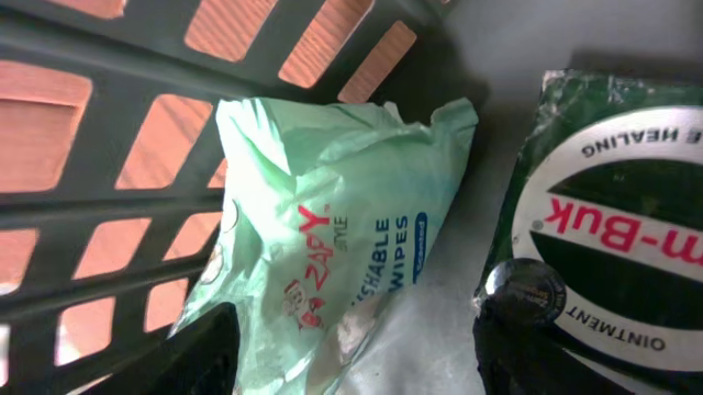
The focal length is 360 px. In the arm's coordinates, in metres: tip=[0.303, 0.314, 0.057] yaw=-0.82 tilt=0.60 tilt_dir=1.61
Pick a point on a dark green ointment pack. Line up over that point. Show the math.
Dark green ointment pack: at (615, 241)
Spot straight below the gripper: (350, 324)
Gap right in the image ≈ 0.059 m
Gap up in the image ≈ 0.026 m
Image right, in the arm's axes = (cos(yaw), sin(yaw)) = (cos(-0.82), sin(-0.82)) = (0.682, -0.731)
Image up, in the arm's axes = (-sin(yaw), cos(yaw)) = (0.731, 0.682)
Move = gap right · image right + gap up · image up = 0.059 · (0.682, -0.731) + 0.026 · (0.731, 0.682) = (0.059, -0.025) m
Target = tip + move = (0.303, 0.314) + (0.059, -0.025) = (0.362, 0.289) m
Length of the move = √(0.059² + (-0.025)²) = 0.064 m
Lined up before moving (within 0.02 m)? 0.064 ≥ 0.02, so no
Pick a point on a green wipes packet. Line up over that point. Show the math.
Green wipes packet: at (328, 241)
Spot straight below the gripper: (350, 324)
Gap right in the image ≈ 0.001 m
Gap up in the image ≈ 0.025 m
Image right, in the arm's axes = (cos(yaw), sin(yaw)) = (cos(-0.82), sin(-0.82)) = (0.682, -0.731)
Image up, in the arm's axes = (-sin(yaw), cos(yaw)) = (0.731, 0.682)
Move = gap right · image right + gap up · image up = 0.001 · (0.682, -0.731) + 0.025 · (0.731, 0.682) = (0.019, 0.016) m
Target = tip + move = (0.303, 0.314) + (0.019, 0.016) = (0.322, 0.330) m
Length of the move = √(0.019² + 0.016²) = 0.025 m
Lined up before moving (within 0.02 m)? 0.025 ≥ 0.02, so no
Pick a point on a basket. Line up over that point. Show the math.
Basket: at (99, 198)
Spot straight below the gripper: (350, 324)
Gap right in the image ≈ -0.040 m
Gap up in the image ≈ 0.035 m
Image right, in the arm's axes = (cos(yaw), sin(yaw)) = (cos(-0.82), sin(-0.82)) = (0.682, -0.731)
Image up, in the arm's axes = (-sin(yaw), cos(yaw)) = (0.731, 0.682)
Move = gap right · image right + gap up · image up = -0.040 · (0.682, -0.731) + 0.035 · (0.731, 0.682) = (-0.002, 0.053) m
Target = tip + move = (0.303, 0.314) + (-0.002, 0.053) = (0.301, 0.367) m
Length of the move = √((-0.002)² + 0.053²) = 0.053 m
Lined up before moving (within 0.02 m)? 0.053 ≥ 0.02, so no
